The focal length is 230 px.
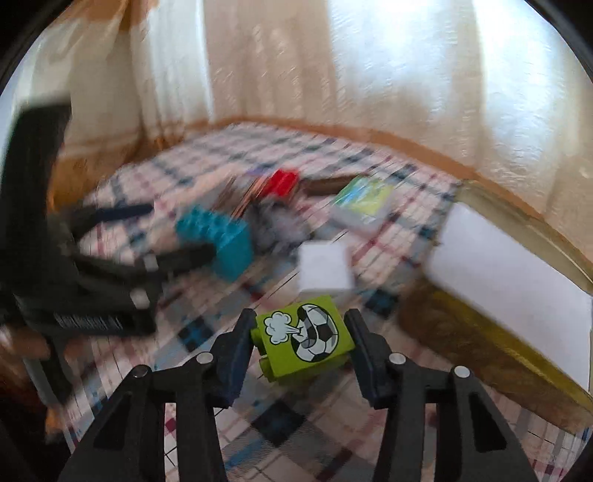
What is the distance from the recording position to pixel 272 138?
0.446 metres

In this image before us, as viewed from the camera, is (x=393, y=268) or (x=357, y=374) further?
(x=393, y=268)

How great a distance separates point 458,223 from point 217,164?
0.374m

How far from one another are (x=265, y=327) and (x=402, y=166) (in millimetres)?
349

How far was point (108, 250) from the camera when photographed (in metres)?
0.211

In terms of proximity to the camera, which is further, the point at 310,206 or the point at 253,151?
the point at 253,151

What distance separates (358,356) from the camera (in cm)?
8.7

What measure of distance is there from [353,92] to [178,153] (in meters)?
0.403

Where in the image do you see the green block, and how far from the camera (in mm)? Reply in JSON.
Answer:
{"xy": [304, 339], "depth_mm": 94}

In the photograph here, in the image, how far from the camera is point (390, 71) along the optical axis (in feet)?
0.917

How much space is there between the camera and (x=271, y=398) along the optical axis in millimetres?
114

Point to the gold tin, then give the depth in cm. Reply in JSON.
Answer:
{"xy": [481, 356], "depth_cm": 9.7}

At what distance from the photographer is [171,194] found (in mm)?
293

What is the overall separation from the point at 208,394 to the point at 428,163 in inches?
16.68

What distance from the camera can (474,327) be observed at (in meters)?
0.095

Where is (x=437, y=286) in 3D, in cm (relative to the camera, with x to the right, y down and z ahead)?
(7.4, 1.7, 10.6)

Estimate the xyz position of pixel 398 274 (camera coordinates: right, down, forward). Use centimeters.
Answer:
(8.4, 1.6, 17.8)

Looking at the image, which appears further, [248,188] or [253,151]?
[253,151]

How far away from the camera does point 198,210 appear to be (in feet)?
0.597
